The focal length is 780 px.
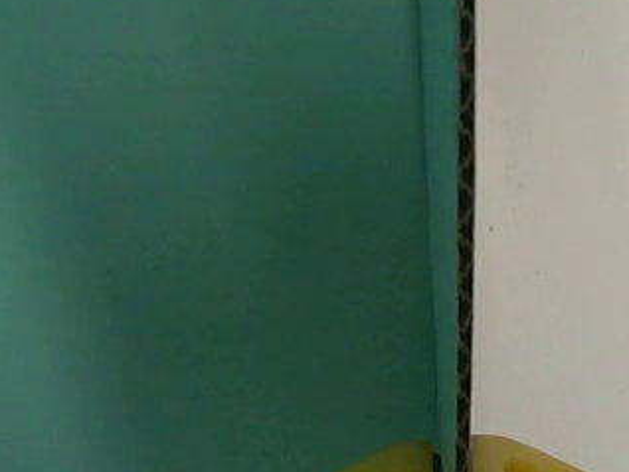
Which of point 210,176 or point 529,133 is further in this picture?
point 529,133

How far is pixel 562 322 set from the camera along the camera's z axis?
9.99 inches

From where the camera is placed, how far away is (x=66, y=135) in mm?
151

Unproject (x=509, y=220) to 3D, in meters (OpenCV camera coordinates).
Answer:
(0.060, -0.005, 0.233)

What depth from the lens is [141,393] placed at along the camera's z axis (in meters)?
0.161

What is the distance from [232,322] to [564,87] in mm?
145

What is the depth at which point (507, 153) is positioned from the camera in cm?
23.0

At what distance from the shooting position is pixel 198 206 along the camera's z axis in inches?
6.37

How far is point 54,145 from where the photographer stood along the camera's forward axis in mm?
150

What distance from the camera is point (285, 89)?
165 mm

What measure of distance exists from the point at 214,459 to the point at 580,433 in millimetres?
150

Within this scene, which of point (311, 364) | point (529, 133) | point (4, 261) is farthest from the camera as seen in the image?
point (529, 133)

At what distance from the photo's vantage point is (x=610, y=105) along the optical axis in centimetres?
26.6

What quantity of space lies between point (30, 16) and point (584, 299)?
19.5cm

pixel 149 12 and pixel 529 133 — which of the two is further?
pixel 529 133

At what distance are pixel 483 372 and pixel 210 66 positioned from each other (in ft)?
0.410

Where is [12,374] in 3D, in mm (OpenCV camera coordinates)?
(-53, 25, 151)

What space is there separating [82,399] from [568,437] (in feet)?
0.559

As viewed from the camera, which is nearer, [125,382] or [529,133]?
[125,382]

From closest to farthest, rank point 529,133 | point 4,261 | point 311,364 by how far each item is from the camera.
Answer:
point 4,261 < point 311,364 < point 529,133

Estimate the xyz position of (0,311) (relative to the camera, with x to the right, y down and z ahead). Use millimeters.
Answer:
(-55, 13, 148)

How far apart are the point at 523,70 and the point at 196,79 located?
0.385 ft

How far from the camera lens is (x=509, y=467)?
82 millimetres
